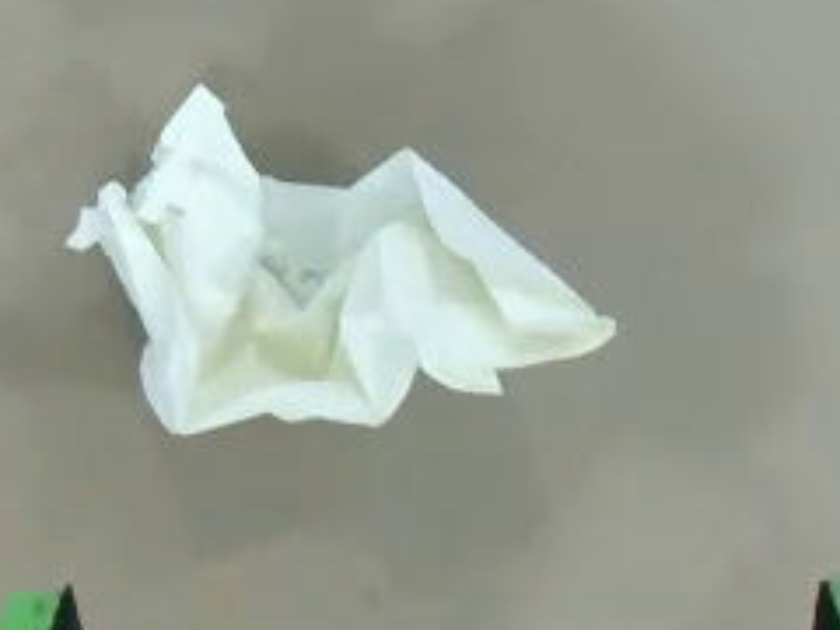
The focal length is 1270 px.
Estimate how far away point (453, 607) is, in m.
0.25
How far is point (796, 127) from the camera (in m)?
0.23
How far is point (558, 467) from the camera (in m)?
0.24
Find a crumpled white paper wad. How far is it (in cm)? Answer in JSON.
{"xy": [327, 295], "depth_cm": 21.8}
